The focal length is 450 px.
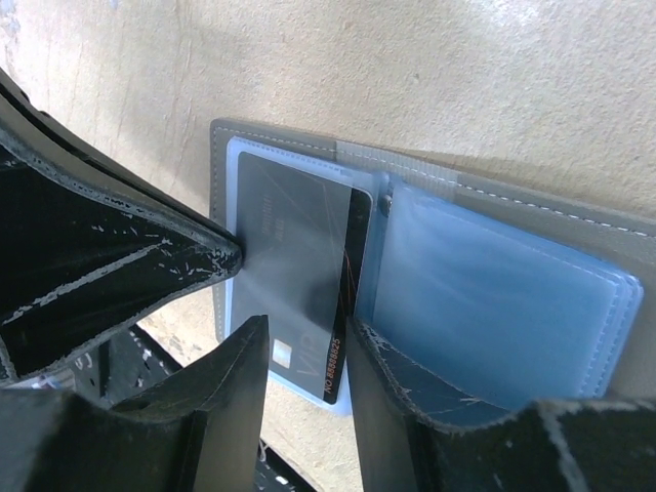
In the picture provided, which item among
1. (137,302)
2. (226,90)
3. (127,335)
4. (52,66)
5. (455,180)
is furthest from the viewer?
(127,335)

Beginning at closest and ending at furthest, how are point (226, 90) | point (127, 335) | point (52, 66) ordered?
point (226, 90)
point (52, 66)
point (127, 335)

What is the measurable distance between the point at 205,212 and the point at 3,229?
92mm

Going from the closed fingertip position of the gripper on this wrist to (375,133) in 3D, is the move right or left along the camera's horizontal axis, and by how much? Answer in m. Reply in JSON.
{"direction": "right", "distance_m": 0.021}

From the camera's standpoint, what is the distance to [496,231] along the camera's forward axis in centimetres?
10.8

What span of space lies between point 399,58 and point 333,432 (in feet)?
0.480

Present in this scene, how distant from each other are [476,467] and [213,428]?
38mm

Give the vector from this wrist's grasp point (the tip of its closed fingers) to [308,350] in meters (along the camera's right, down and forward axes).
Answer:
(0.000, 0.010, 0.017)

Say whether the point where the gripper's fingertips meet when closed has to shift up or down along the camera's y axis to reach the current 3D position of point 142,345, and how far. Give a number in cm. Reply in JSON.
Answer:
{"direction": "down", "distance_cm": 3.2}

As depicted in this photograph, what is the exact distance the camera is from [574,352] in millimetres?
102

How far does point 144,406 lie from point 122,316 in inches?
3.00

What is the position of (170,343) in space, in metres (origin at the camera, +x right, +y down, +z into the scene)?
(-0.090, 0.056, 0.250)

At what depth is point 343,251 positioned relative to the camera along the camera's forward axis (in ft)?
0.463

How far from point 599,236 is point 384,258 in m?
0.054

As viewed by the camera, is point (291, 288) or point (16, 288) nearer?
point (16, 288)

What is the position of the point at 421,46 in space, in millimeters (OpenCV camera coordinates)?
(24, -52, 117)

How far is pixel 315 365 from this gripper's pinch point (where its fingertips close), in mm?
24

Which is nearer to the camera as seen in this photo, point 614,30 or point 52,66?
point 614,30

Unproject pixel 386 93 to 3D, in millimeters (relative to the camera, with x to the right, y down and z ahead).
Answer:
(16, -43, 126)

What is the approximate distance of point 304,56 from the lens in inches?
5.47

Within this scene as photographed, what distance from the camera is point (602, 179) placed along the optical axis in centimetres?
10.2

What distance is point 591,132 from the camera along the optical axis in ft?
0.330

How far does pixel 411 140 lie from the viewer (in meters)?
0.127

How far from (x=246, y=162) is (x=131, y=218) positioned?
46 mm

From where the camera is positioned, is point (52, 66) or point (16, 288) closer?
point (16, 288)

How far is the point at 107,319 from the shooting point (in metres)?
0.136

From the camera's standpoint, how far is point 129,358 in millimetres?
279
